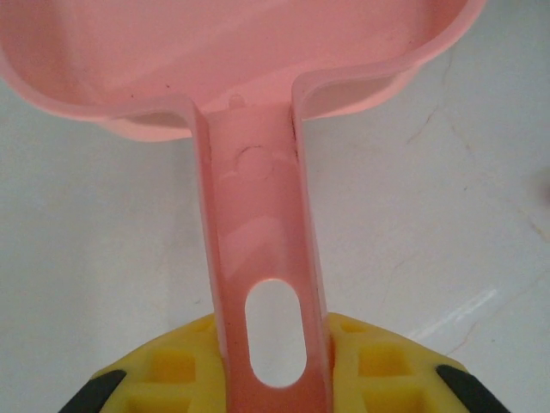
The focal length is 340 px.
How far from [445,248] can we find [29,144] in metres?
0.307

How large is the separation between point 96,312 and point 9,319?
0.060m

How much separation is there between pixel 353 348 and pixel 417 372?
0.013 m

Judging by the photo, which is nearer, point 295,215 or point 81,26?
point 295,215

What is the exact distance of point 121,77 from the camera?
120 millimetres

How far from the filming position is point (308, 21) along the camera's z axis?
120 mm

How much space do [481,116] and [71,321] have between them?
325 mm

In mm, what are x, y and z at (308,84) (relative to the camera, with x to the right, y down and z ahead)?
(8, -28, 78)

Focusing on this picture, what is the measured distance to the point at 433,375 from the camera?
0.195 feet

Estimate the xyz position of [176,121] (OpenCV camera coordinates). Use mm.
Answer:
(-26, -22, 89)

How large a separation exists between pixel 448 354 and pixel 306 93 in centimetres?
22.4

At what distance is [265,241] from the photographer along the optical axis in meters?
0.081

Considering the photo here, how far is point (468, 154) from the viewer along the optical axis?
243 mm

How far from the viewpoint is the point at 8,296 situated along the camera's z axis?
23.1 cm

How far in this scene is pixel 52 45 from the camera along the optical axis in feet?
0.360

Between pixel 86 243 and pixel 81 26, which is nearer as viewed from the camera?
pixel 81 26

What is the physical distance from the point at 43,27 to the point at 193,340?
0.357 feet

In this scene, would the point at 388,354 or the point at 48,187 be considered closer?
the point at 388,354

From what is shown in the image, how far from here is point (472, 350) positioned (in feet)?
0.744

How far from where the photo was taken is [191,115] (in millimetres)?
79

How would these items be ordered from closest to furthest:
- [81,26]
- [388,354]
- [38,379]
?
1. [388,354]
2. [81,26]
3. [38,379]

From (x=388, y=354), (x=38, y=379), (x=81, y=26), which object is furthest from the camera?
(x=38, y=379)

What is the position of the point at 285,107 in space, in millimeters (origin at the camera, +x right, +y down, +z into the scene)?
(3, -25, 85)
